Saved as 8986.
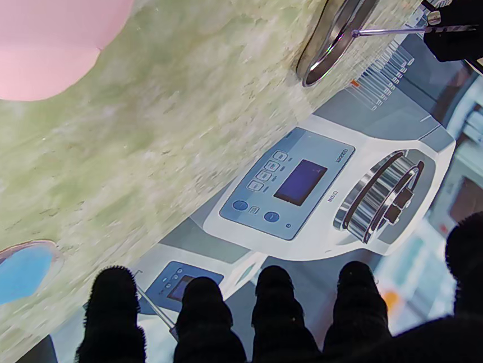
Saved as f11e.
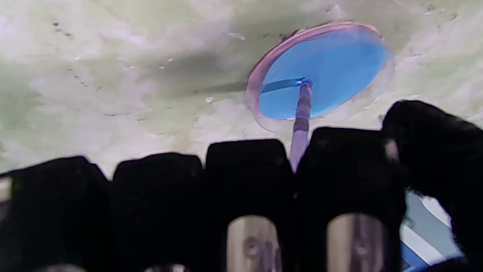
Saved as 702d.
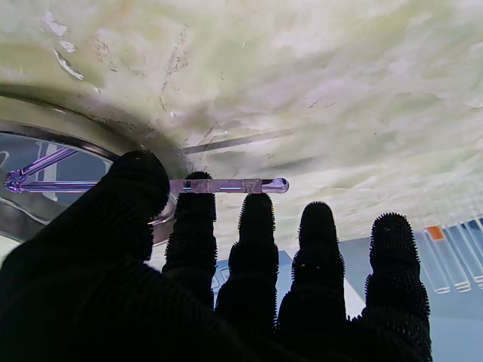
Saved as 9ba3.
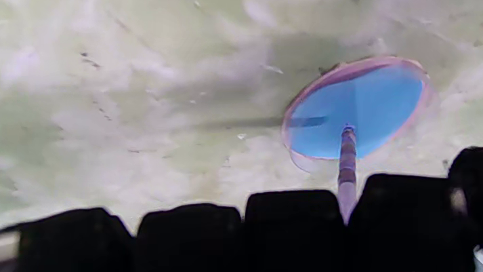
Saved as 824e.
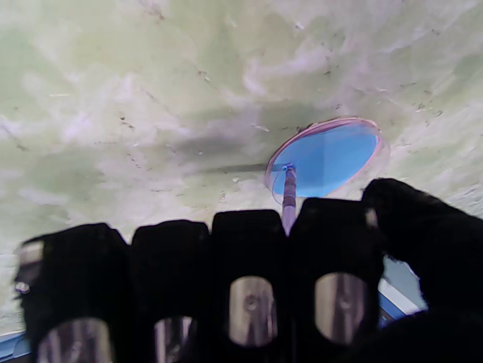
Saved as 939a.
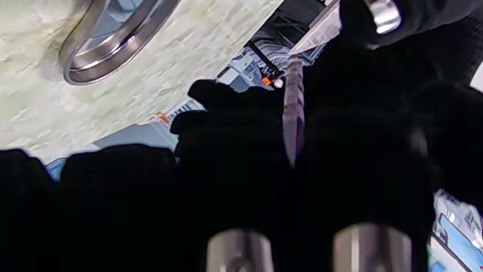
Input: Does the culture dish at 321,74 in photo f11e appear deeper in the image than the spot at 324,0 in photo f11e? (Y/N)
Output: Y
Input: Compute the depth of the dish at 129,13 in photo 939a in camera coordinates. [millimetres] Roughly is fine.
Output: around 453 mm
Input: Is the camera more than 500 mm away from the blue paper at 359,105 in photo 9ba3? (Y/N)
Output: N
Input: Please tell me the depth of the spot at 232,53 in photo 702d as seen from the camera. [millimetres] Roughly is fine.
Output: around 100 mm
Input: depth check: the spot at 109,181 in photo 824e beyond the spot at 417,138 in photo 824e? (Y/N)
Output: N
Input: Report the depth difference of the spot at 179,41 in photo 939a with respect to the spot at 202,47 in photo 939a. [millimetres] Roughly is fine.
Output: around -113 mm
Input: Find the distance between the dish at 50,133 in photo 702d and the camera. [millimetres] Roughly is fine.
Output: around 105 mm
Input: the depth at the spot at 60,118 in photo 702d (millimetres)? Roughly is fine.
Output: around 110 mm
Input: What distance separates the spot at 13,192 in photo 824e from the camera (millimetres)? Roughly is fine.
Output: around 159 mm
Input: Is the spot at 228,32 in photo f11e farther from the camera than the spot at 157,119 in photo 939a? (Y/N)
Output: N
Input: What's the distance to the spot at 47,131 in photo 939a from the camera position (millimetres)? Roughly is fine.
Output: around 557 mm
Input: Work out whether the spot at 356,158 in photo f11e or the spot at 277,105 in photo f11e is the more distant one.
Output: the spot at 277,105 in photo f11e
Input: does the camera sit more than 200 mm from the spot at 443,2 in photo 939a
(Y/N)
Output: N
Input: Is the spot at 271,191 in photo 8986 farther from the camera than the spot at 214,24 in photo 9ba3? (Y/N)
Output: Y
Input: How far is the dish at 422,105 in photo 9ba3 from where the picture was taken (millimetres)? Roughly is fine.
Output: around 215 mm
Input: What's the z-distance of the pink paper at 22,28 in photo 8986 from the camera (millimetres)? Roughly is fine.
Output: around 131 mm
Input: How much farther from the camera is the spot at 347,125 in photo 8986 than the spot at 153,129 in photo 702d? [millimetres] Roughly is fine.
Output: 676 mm
